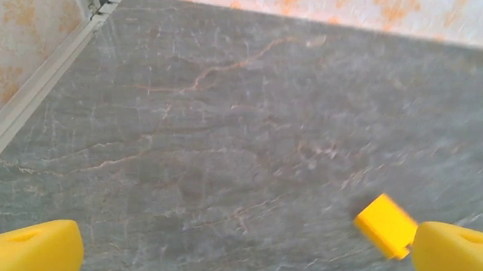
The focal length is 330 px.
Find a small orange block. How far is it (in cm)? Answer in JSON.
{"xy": [385, 223], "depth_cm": 26.0}
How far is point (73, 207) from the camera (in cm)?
27.1
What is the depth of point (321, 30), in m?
0.45
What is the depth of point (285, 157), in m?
0.31
